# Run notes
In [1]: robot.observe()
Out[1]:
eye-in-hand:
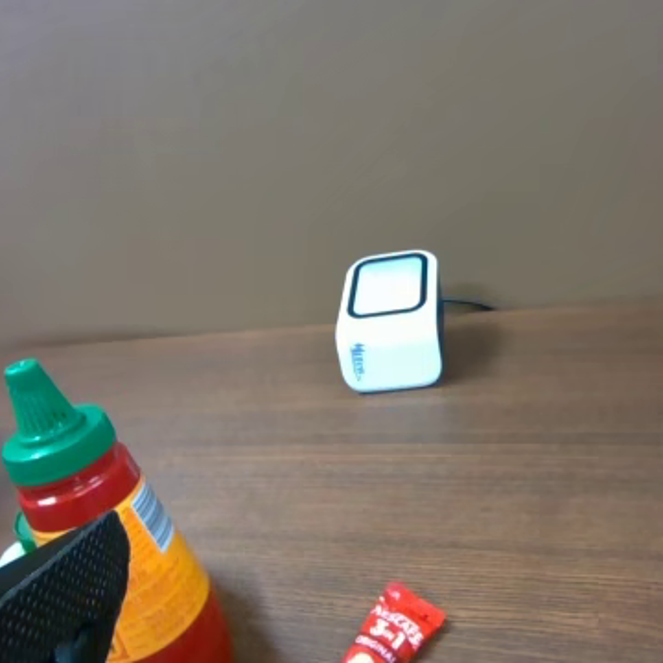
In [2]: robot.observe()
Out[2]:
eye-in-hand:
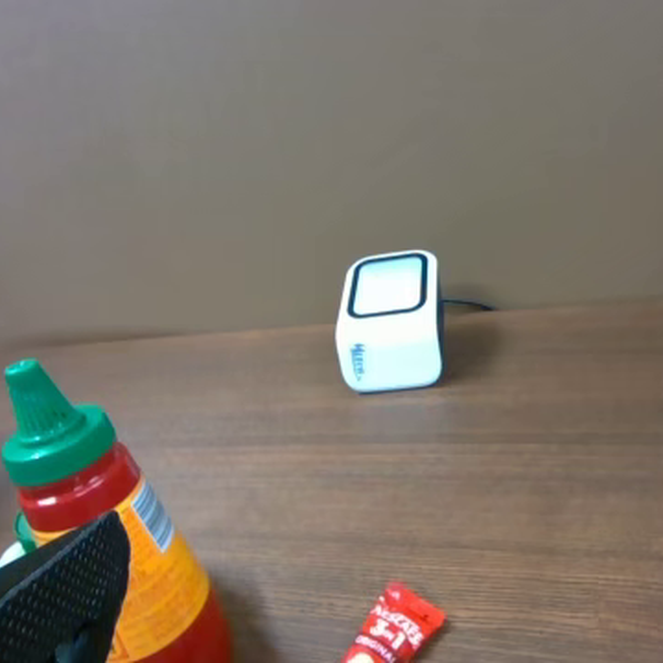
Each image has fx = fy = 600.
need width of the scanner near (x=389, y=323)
Around 3.6 inches across.

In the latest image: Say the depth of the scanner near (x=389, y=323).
Approximately 20.0 inches.

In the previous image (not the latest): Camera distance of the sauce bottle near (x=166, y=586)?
About 10.1 inches.

